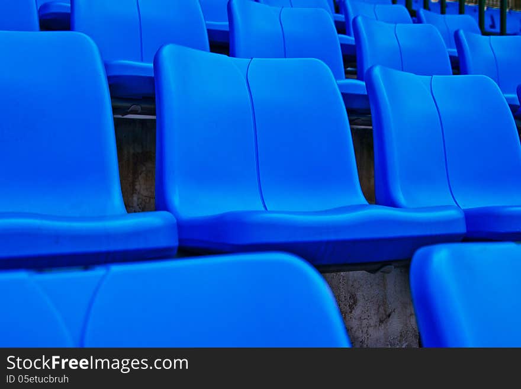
> Width across the molded plastic seat shell at pixel [273, 163], please. In feet, please.
1
> From the molded plastic seat shell at pixel [273, 163], how far is the seat bottom at pixel [325, 232] in feet?
1
> Longest dimension, the molded plastic seat shell at pixel [273, 163] vs the seat bottom at pixel [325, 232]: which is greater?
molded plastic seat shell
